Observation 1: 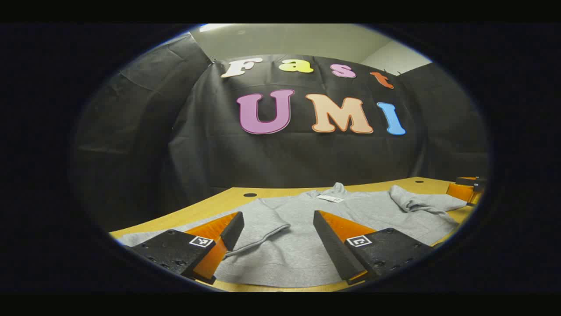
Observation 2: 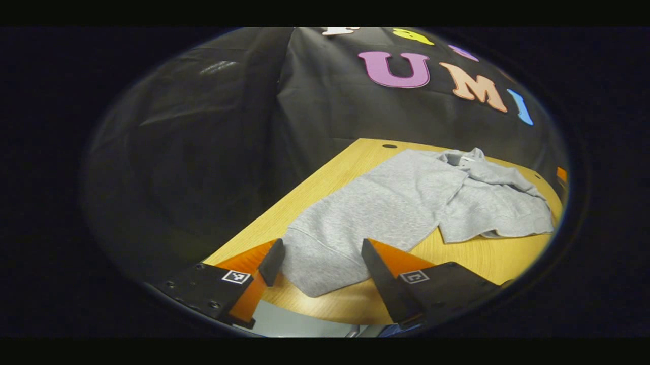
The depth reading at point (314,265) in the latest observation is 14.0 cm.
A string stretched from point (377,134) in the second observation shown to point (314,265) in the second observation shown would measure 68.9 cm.
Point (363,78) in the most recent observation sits 52.3 cm from the camera.
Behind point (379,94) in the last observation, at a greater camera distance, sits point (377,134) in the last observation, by 12.6 cm.
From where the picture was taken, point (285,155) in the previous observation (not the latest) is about 64.9 cm away.
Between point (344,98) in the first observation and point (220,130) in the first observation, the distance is 67.7 cm.
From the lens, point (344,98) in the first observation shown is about 62.2 cm away.
